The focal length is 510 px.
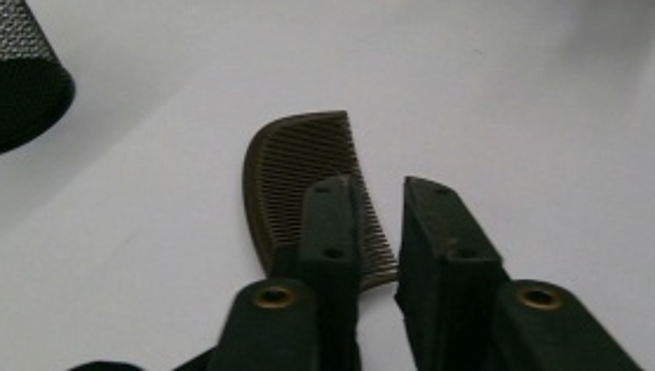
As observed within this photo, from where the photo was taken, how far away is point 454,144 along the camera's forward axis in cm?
23.7

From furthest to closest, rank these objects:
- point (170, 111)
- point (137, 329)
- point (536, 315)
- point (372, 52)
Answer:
point (372, 52) > point (170, 111) > point (137, 329) > point (536, 315)

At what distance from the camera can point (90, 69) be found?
308 mm

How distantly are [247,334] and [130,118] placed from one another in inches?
9.09

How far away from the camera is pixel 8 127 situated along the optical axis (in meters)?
0.258

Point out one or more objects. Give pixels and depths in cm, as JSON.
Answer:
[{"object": "comb", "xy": [285, 160], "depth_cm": 23.0}]

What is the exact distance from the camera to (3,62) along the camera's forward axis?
0.807ft

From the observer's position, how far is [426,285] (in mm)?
84

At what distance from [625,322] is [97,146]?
243 millimetres

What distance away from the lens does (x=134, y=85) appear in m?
0.292

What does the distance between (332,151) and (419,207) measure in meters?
0.143

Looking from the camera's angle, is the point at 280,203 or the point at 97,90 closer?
the point at 280,203

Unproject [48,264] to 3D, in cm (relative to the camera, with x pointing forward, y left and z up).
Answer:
(20.8, 11.4, -3.2)

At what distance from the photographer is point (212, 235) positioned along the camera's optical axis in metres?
0.211

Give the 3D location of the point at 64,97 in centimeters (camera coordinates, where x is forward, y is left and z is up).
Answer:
(28.2, 14.1, 4.7)

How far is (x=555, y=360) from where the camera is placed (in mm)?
59

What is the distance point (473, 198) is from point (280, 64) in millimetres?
140

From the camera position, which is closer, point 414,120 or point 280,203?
point 280,203
